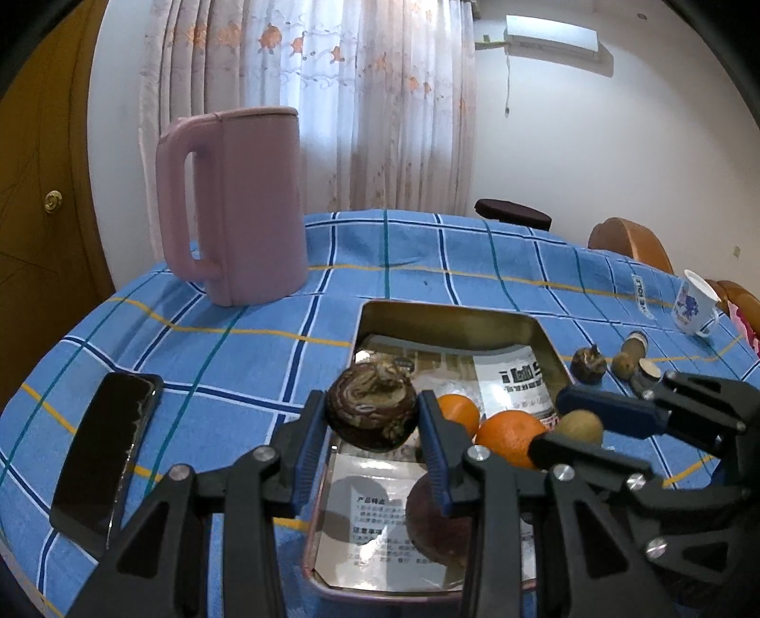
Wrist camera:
If the dark purple fruit at pixel 430,522 were nudged slightly rightward in the image, would it get farther sideways from the pink jug?
1: no 2: yes
2
If the image were spun a whole turn in its own plane, would the pink jug lie to the left or right of the dark purple fruit at pixel 430,522?
1: right 2: left
2
If you slide a sheet of paper down over the printed photo from its top edge, which of the pink jug or the dark purple fruit at pixel 430,522 gets hidden first?
1: the dark purple fruit 2: the pink jug
2
Were the photo printed and hung upside down on a wall, which of the dark brown mangosteen or the dark purple fruit at pixel 430,522 would be seen nearer the floor?
1: the dark brown mangosteen 2: the dark purple fruit
1
If a sorter got both items wrong, which would it have put in the 'small' bin: the dark brown mangosteen or the pink jug?
1: the pink jug 2: the dark brown mangosteen
1
Would you advise leaving a bigger empty area for the pink jug than for the dark brown mangosteen on a desk?
1: yes 2: no
1
